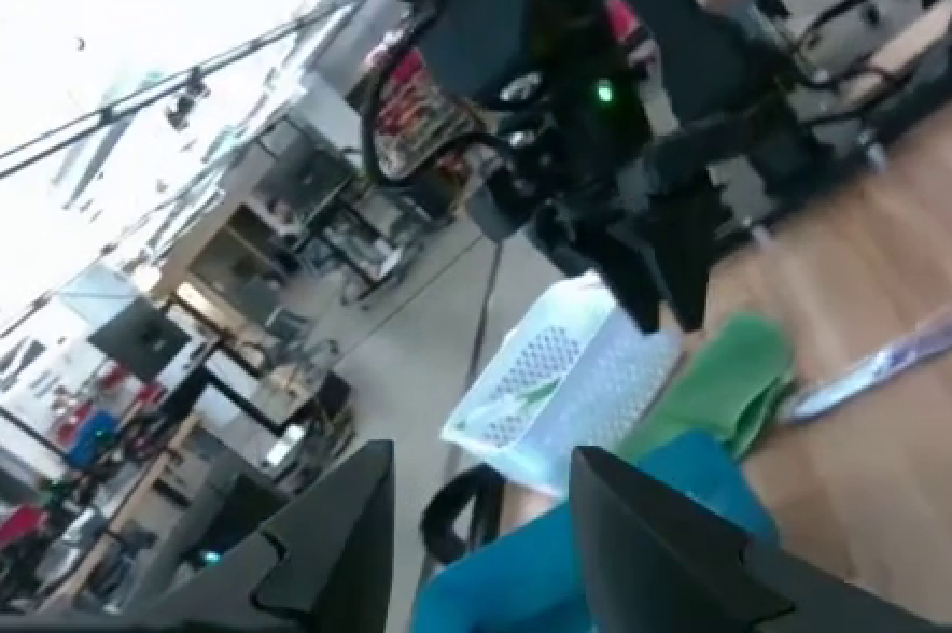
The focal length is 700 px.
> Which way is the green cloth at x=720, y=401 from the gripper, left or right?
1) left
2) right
2
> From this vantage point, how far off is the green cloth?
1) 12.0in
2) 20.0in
2
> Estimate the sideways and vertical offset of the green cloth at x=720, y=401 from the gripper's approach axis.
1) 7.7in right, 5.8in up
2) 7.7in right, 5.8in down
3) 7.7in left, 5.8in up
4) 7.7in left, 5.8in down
2
